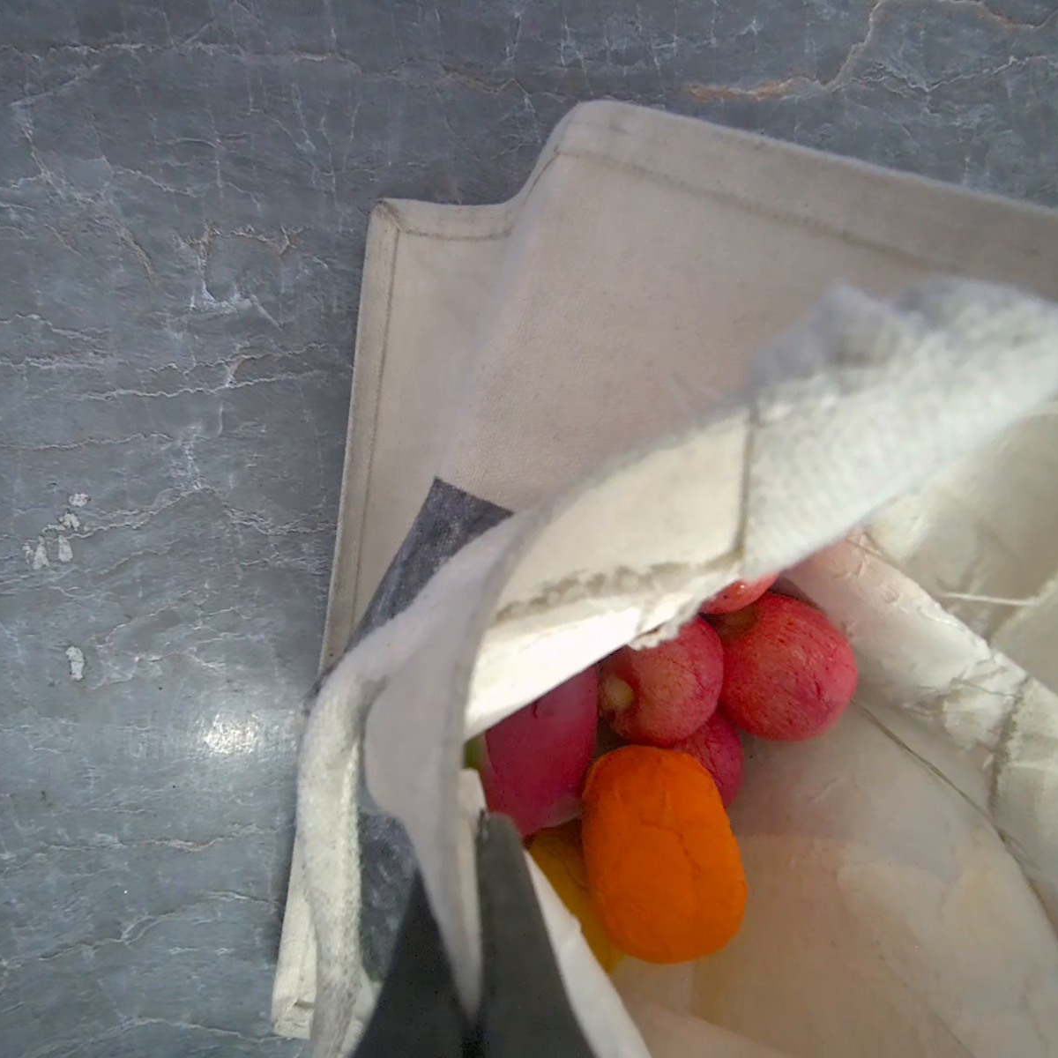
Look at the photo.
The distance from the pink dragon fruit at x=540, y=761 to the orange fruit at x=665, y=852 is 5.2 cm.
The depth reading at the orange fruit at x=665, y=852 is 21.3 cm.
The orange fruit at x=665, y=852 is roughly 5.5 cm across.
